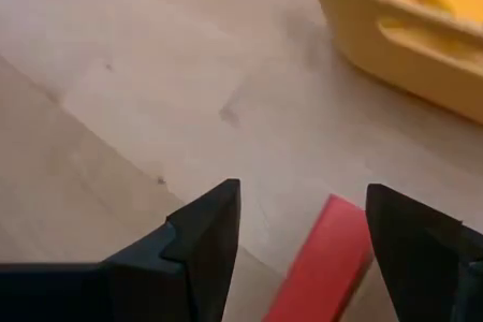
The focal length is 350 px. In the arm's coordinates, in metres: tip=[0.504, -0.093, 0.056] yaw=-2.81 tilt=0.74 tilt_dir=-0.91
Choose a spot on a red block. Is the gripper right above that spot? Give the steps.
Red block: at (325, 255)
Going straight down, the gripper lands at: (324, 206)
Error right in the image ≈ 0.000 m
Error up in the image ≈ -0.021 m
Image right, in the arm's axes = (cos(yaw), sin(yaw)) = (cos(-2.81), sin(-2.81)) = (-0.946, -0.326)
Image up, in the arm's axes = (-sin(yaw), cos(yaw)) = (0.326, -0.946)
Move = error right * image right + error up * image up = 0.000 * (-0.946, -0.326) + (-0.021) * (0.326, -0.946) = (-0.007, 0.020) m
New position = tip + move = (0.504, -0.093) + (-0.007, 0.020) = (0.497, -0.073) m
Length of the move = sqrt((-0.007)^2 + 0.020^2) = 0.021 m
Lined up (within 0.02 m)? 0.021 >= 0.02, so no
